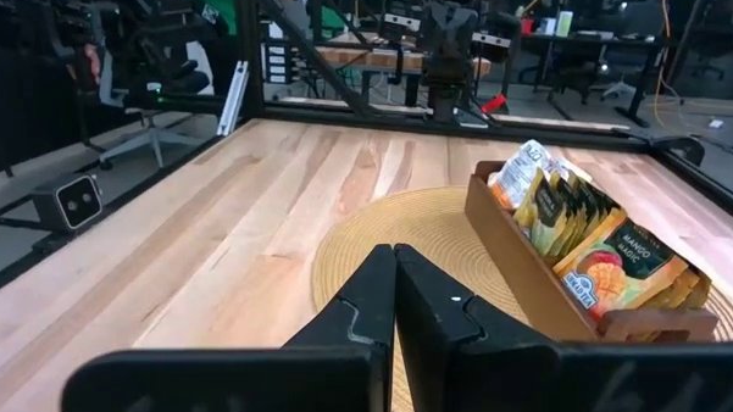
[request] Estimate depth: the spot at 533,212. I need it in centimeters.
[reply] Close to 34.6 cm.
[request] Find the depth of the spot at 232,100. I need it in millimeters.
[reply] Close to 703 mm.
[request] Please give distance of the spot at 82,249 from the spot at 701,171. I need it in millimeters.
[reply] Looks like 808 mm.
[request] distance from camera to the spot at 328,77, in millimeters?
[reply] 711 mm or so.
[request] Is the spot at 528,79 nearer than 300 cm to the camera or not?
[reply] No
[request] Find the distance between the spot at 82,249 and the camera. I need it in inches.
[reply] That's 14.6 in.
